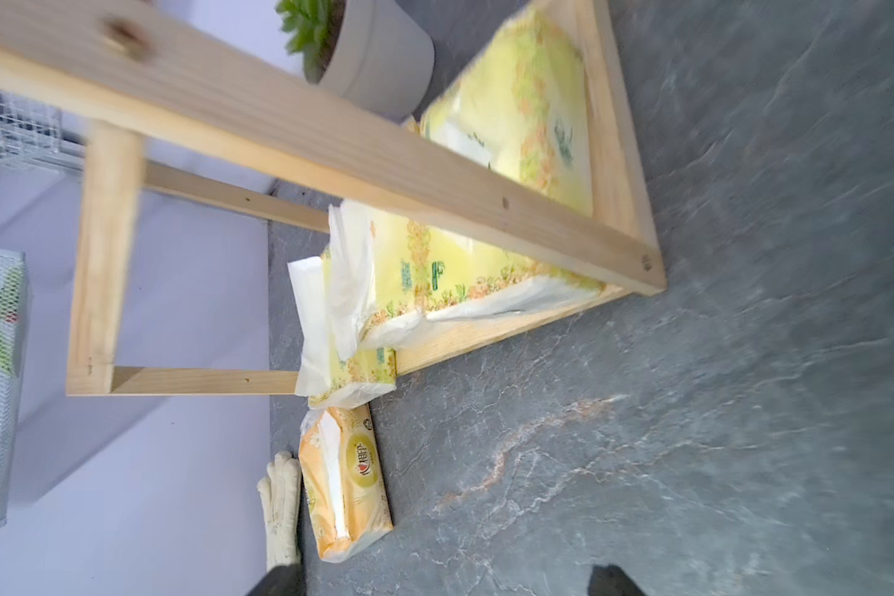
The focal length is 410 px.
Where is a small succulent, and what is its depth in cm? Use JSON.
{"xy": [312, 27], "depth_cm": 32.1}
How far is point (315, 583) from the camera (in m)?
0.49
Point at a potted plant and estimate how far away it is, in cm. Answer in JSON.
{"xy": [370, 66], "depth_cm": 32.6}
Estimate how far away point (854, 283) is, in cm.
15.2
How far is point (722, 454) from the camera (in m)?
0.18
